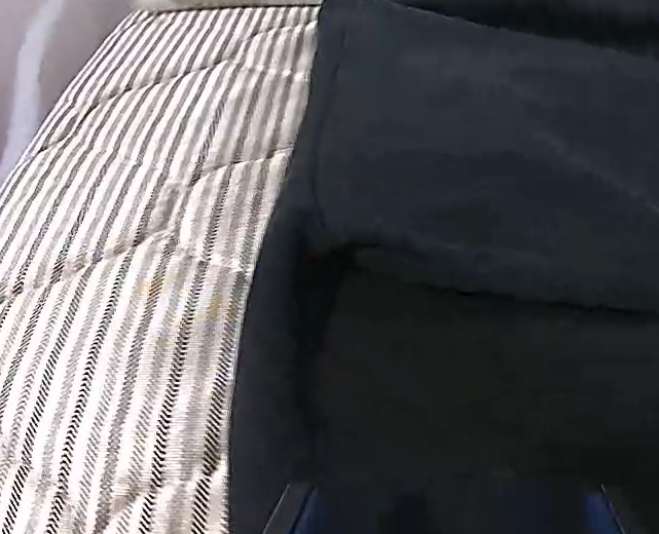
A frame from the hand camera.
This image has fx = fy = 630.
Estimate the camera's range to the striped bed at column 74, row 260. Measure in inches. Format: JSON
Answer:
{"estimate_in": 9.5}
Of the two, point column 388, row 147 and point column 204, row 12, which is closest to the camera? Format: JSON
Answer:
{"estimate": "point column 388, row 147"}
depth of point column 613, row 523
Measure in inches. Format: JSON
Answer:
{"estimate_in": 3.6}
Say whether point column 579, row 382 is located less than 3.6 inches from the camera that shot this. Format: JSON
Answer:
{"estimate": false}
